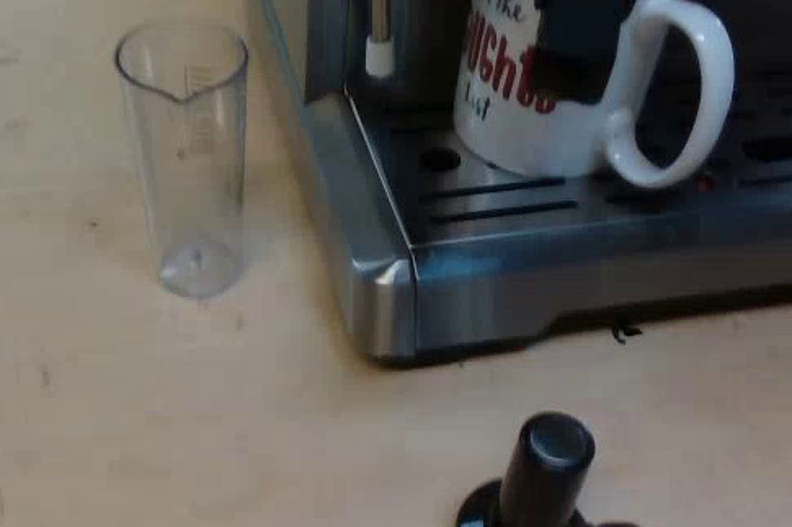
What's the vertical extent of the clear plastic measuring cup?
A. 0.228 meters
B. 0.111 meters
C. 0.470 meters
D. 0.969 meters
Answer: B
